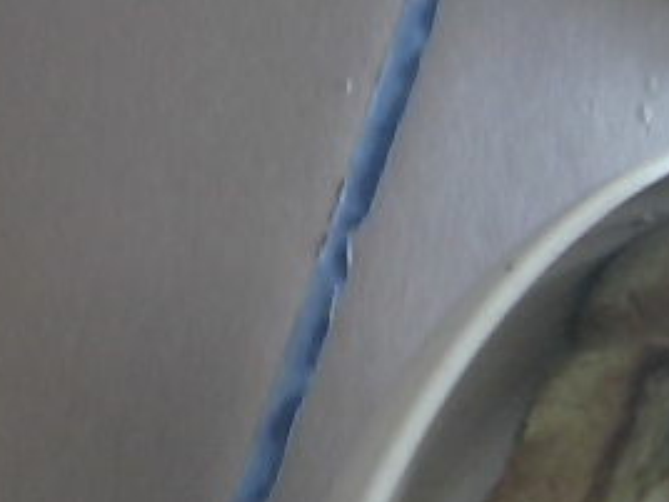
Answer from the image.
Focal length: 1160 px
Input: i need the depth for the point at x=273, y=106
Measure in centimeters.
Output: Somewhere near 25.4 cm.
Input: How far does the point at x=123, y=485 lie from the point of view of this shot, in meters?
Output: It's about 0.240 m away.
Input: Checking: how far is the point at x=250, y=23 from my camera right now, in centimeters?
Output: It's roughly 24.9 cm from the lens.
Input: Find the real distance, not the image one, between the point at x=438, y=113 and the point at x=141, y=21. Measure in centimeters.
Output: It comes to 8.0 cm.
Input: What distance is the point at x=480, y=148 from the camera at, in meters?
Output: 0.290 m, roughly.
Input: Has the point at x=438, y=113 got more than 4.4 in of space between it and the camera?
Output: yes
